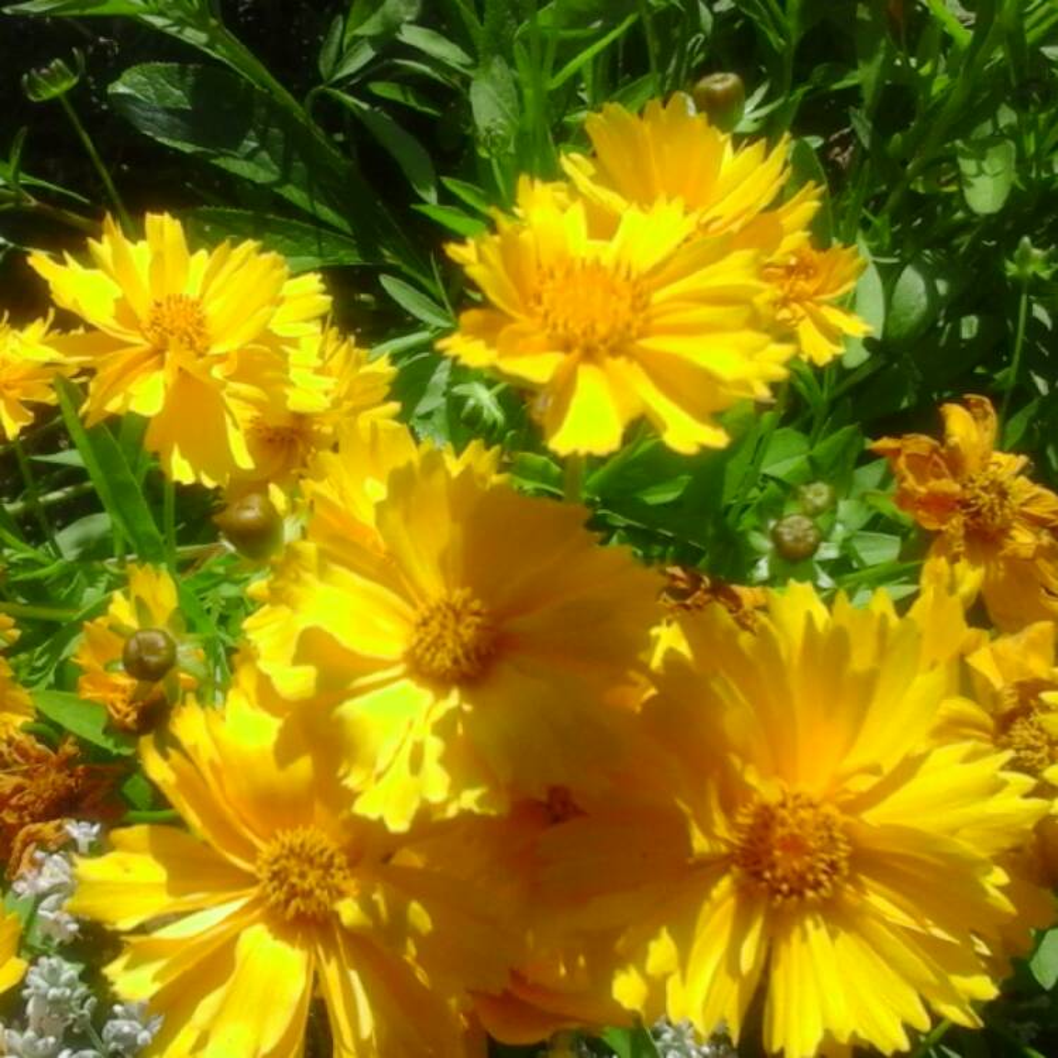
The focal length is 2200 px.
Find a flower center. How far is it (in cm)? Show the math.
Position in the image: (792, 848)
Endpoints: (735, 825), (848, 872)
Size in pixels = √((848 - 735)² + (872 - 825)²) = 122 px
Real size ≈ 1.6 cm
Depth = focal length × real size / size in pixels = 2200 × 1.6 / 122 = 28.9 cm
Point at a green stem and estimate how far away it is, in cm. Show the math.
Position in the image: (1016, 350)
Endpoints: (1005, 423), (1027, 281)
Size in pixels = √((1027 - 1005)² + (423 - 281)²) = 144 px
Real size ≈ 2.5 cm
Depth = focal length × real size / size in pixels = 2200 × 2.5 / 144 = 38.2 cm
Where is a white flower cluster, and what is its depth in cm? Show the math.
Position in the image: (55, 883)
Endpoints: (43, 934), (72, 823)
Size in pixels = √((72 - 43)² + (934 - 823)²) = 115 px
Real size ≈ 1.9 cm
Depth = focal length × real size / size in pixels = 2200 × 1.9 / 115 = 36.3 cm
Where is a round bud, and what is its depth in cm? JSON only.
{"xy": [251, 525], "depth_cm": 30.8}
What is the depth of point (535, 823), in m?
0.28
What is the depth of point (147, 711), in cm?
31.8
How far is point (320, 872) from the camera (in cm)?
28.9
